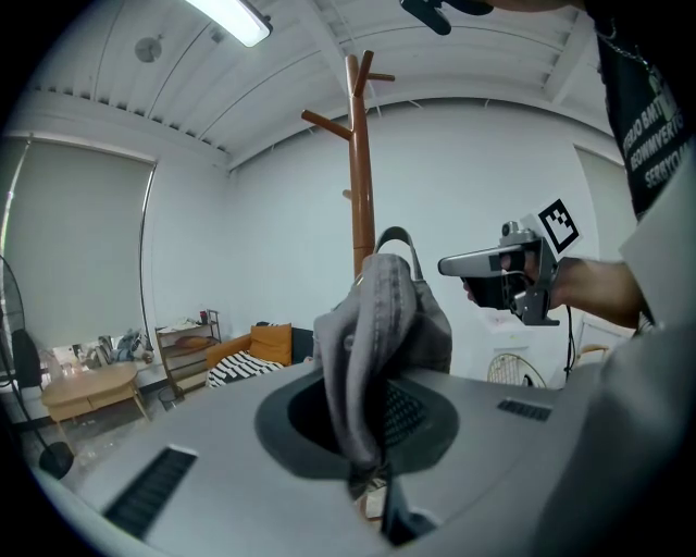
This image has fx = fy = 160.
What distance separates the rack at column 359, row 162 from the camera?
[A] 0.320 metres
[B] 0.458 metres
[C] 0.223 metres
[D] 0.156 metres
Answer: C
the depth at the surface at column 425, row 163?
[A] 0.505 metres
[B] 1.085 metres
Answer: B
Give the depth of the surface at column 380, row 209 relative to the camera.
[A] 1.229 metres
[B] 0.298 metres
[C] 0.605 metres
Answer: A
the depth at the surface at column 387, row 200?
[A] 2.113 metres
[B] 6.497 metres
[C] 3.705 metres
[D] 1.205 metres
Answer: D
Could you estimate how far the surface at column 415, row 183 is from the camera?
[A] 0.113 metres
[B] 1.122 metres
[C] 0.243 metres
[D] 0.522 metres
Answer: B
the depth at the surface at column 435, row 176?
[A] 0.661 metres
[B] 0.410 metres
[C] 1.721 metres
[D] 1.066 metres
Answer: D
what depth is the surface at column 423, row 183 at
[A] 1.102 metres
[B] 1.814 metres
[C] 0.406 metres
[D] 0.669 metres
Answer: A
